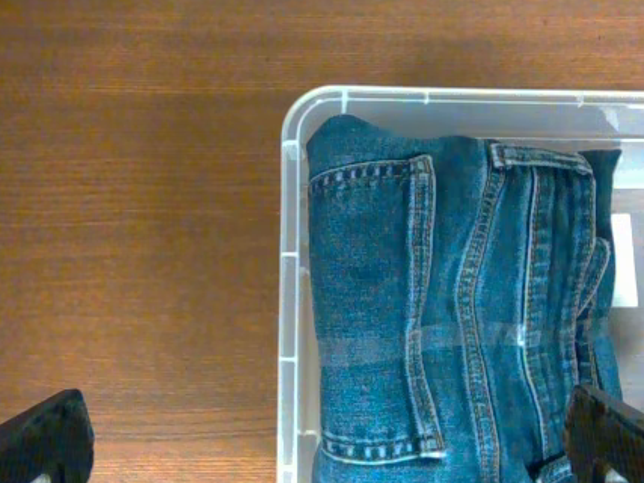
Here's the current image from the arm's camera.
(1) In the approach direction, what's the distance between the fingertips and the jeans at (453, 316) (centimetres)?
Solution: Roughly 15.1 centimetres.
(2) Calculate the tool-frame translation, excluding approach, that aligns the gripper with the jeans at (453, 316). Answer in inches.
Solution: Move the gripper 2.6 inches right and 3.2 inches down.
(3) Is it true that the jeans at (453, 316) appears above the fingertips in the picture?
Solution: Yes.
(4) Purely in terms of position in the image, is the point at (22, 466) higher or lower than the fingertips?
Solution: The point at (22, 466) is lower in the image.
